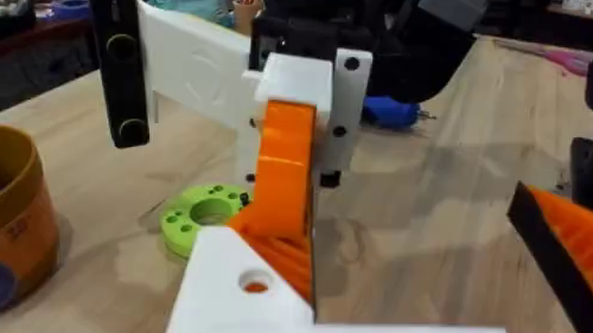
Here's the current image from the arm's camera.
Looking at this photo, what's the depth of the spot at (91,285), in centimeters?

around 35.5 centimeters

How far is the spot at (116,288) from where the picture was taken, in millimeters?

around 351 millimeters

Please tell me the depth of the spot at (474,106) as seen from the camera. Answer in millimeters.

around 609 millimeters

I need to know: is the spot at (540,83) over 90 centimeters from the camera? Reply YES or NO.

NO

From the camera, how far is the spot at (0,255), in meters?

around 0.307 meters

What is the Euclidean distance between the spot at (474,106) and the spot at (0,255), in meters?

around 0.571 meters

